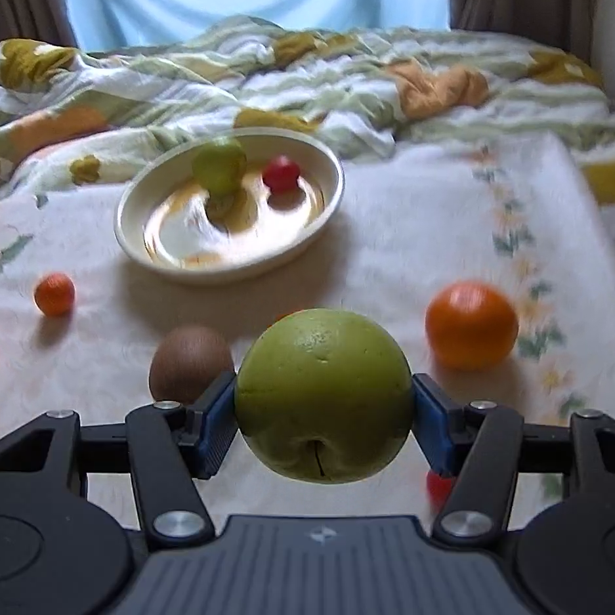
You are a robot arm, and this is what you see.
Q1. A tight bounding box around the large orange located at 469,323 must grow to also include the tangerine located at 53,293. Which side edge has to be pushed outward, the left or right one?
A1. Left

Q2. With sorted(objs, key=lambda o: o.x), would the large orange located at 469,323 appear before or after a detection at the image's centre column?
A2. After

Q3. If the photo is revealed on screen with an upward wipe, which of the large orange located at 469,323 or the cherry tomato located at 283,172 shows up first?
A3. The large orange

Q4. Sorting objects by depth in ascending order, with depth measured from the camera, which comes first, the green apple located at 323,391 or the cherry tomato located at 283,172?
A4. The green apple

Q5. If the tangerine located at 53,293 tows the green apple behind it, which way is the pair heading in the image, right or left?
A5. Left

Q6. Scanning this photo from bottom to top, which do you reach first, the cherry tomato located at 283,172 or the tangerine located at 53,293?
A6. The tangerine

